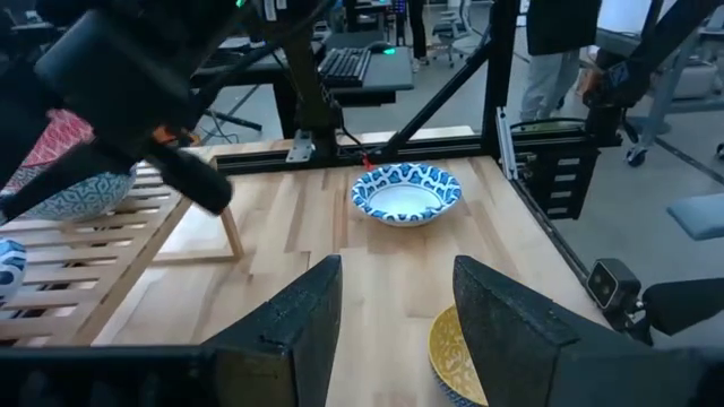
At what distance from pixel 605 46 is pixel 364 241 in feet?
10.128

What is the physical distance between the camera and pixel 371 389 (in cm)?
37.3

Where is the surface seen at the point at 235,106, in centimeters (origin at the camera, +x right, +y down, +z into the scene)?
(-119.4, -92.6, 337.1)

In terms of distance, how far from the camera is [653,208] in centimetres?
196.4

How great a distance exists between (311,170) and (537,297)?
756mm

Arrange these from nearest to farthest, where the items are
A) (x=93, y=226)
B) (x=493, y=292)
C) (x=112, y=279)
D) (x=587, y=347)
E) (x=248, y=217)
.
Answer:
(x=587, y=347) < (x=493, y=292) < (x=112, y=279) < (x=93, y=226) < (x=248, y=217)

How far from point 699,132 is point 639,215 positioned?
4.524 ft

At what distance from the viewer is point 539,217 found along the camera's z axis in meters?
0.601

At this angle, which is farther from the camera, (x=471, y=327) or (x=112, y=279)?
(x=112, y=279)

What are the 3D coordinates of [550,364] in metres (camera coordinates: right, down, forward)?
(0.031, 0.026, 0.060)

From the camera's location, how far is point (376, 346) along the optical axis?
416mm

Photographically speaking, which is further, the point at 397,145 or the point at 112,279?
the point at 397,145

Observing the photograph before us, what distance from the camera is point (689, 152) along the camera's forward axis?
95.99 inches

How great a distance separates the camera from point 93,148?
197 millimetres

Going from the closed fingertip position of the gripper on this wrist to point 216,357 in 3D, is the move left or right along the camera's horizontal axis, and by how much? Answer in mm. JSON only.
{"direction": "left", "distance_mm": 25}

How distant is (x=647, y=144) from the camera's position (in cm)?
243.7

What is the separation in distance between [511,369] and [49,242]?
0.420 meters

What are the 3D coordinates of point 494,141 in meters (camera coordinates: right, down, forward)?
(0.274, -0.138, 0.774)

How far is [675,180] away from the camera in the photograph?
2183 millimetres

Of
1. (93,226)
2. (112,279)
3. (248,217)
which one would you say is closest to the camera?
(112,279)

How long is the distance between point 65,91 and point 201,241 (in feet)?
1.547

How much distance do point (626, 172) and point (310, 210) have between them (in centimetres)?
240.3

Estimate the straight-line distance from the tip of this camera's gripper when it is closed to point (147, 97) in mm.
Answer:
146

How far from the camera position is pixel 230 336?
2.43 inches

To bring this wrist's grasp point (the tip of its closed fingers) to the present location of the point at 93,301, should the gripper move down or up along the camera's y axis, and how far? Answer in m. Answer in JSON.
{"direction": "down", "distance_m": 0.052}

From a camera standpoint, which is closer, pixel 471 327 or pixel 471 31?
pixel 471 327

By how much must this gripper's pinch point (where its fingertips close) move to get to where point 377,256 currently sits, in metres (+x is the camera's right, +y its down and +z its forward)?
(0.008, 0.054, 0.438)
